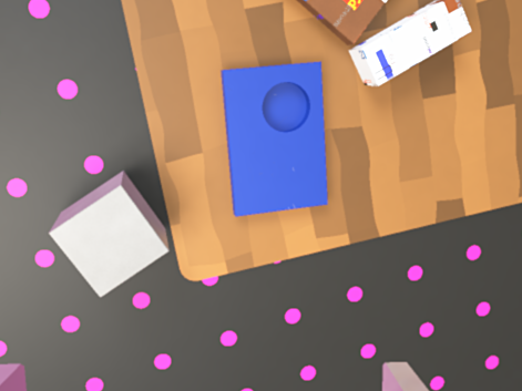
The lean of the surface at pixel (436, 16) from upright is 89°.
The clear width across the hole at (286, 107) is 38 millimeters.
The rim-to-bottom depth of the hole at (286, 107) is 9 millimeters.
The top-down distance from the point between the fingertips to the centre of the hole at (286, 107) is 110 millimeters.
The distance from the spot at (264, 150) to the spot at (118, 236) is 129 millimeters.
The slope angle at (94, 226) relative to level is 0°.
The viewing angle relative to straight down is 19°.
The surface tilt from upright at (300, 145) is 90°.
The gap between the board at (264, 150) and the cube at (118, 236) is 55 millimeters.
